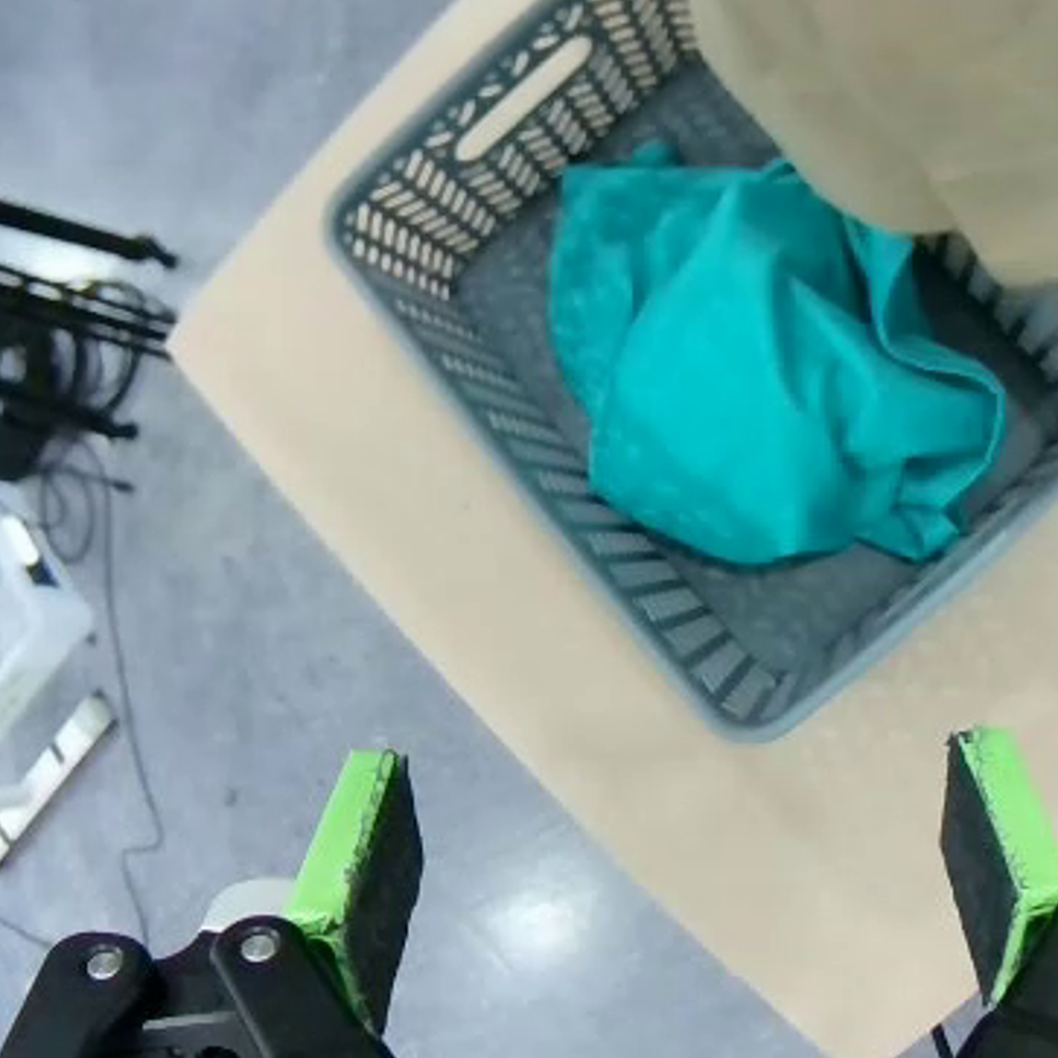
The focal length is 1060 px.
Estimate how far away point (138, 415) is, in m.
1.671
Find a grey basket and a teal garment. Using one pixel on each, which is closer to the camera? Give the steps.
Grey basket: pixel (441, 225), depth ≈ 52.9 cm
Teal garment: pixel (770, 394), depth ≈ 43.9 cm
Depths: 43.9 < 52.9
Answer: teal garment
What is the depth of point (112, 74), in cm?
176.9
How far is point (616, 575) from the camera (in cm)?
42.9
